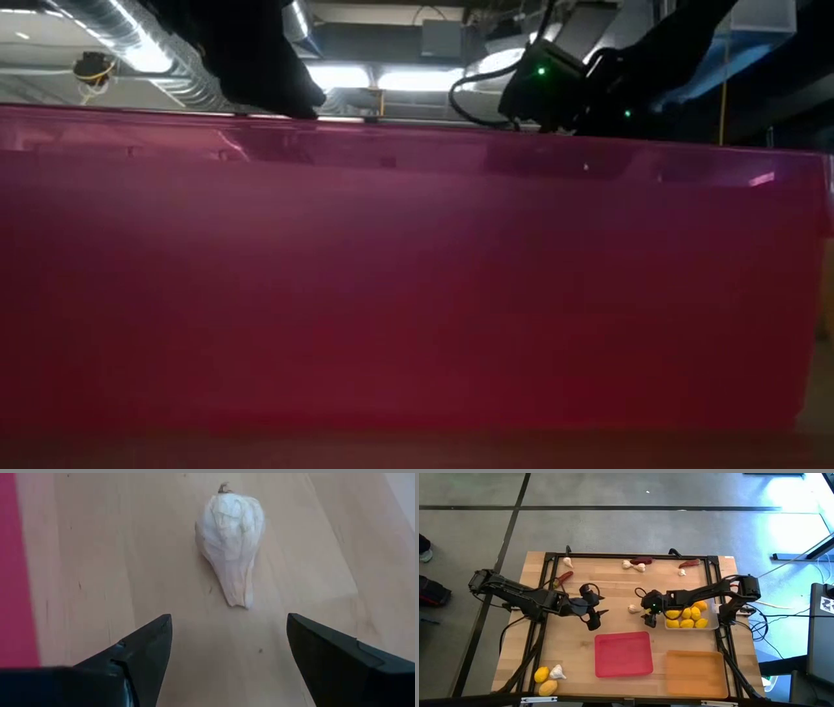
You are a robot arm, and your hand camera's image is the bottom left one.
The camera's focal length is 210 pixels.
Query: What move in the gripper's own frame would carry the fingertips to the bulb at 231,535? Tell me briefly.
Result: About 0.2 cm right, 4.4 cm up and 1.5 cm forward.
